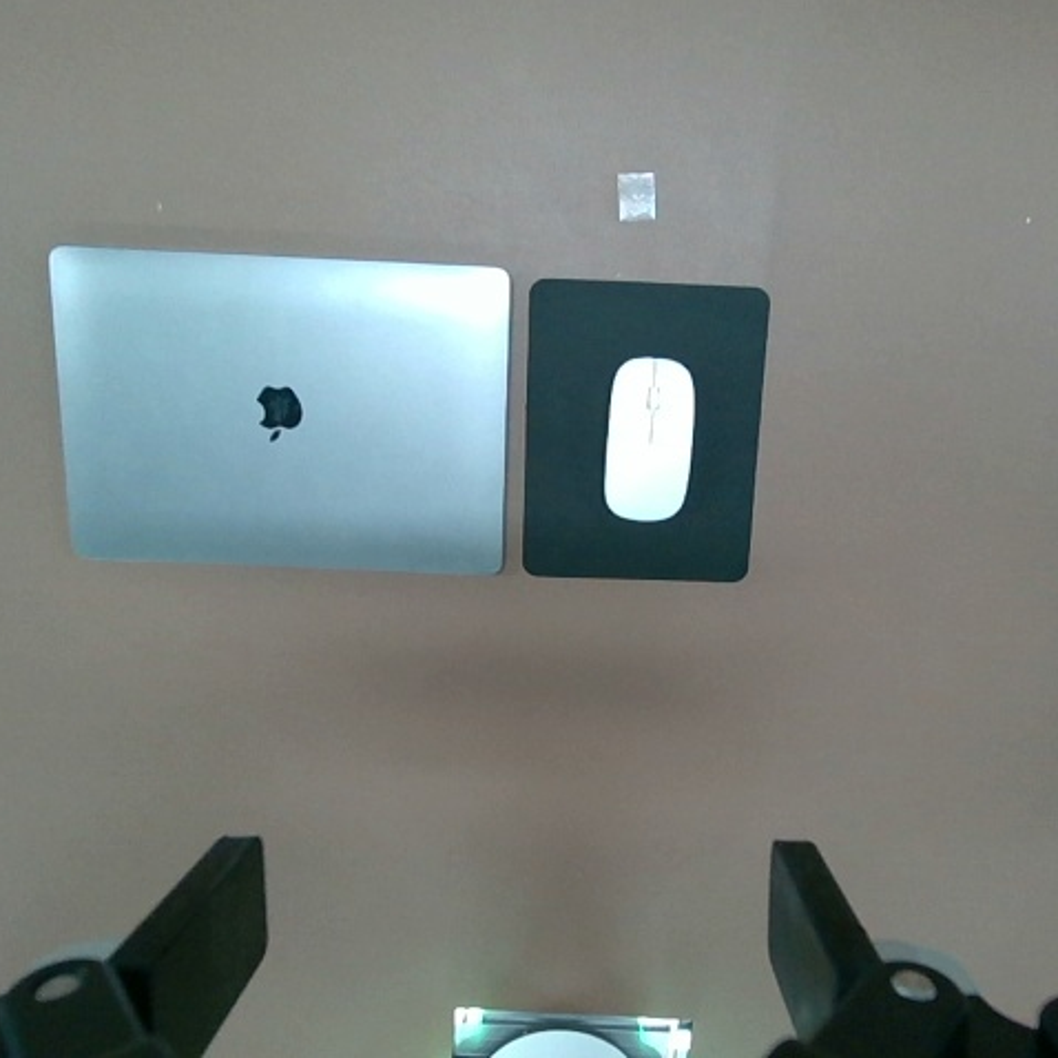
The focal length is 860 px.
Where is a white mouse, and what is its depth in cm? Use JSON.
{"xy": [651, 388], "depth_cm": 59.1}
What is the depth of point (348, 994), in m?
0.69
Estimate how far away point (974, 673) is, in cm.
64.4
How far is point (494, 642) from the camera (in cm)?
63.1
